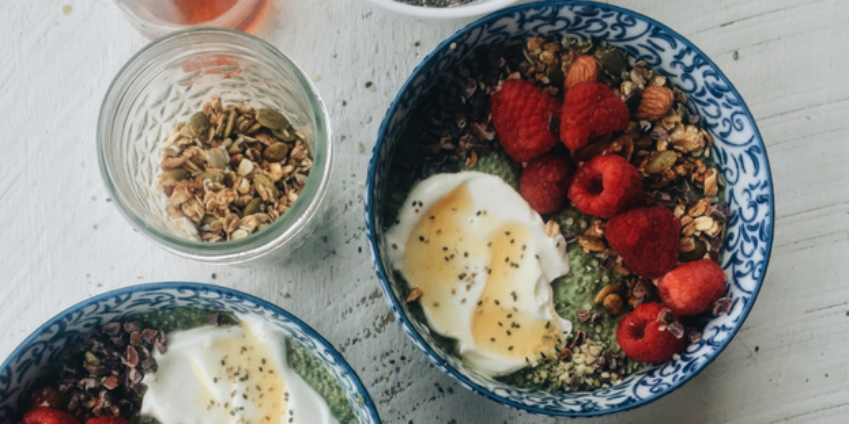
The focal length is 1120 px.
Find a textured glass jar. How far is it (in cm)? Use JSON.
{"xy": [184, 95], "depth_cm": 38.8}
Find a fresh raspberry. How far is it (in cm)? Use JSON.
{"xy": [524, 120], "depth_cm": 36.8}
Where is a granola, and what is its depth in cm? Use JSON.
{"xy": [231, 170], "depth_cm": 38.0}
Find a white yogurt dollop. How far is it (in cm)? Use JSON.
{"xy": [482, 268], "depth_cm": 37.8}
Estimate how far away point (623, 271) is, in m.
0.378
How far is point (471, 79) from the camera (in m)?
0.381
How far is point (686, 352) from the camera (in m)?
0.370
